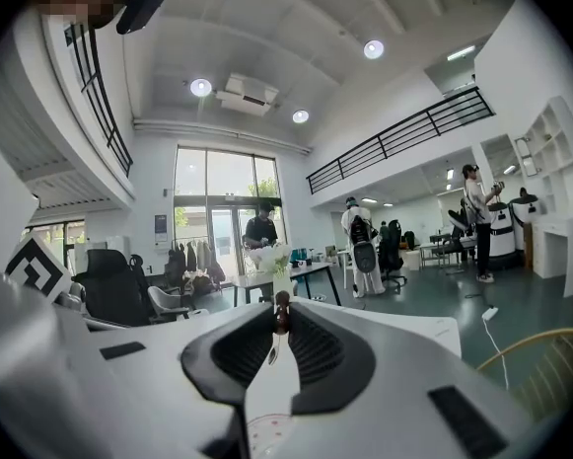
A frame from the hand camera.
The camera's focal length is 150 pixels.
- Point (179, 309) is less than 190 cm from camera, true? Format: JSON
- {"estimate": true}
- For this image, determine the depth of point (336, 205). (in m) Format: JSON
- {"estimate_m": 6.24}
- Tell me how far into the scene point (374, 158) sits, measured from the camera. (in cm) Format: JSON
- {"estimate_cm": 363}
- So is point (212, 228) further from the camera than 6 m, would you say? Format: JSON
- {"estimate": false}
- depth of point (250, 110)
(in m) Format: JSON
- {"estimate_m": 3.66}
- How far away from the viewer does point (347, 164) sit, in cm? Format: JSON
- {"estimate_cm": 438}
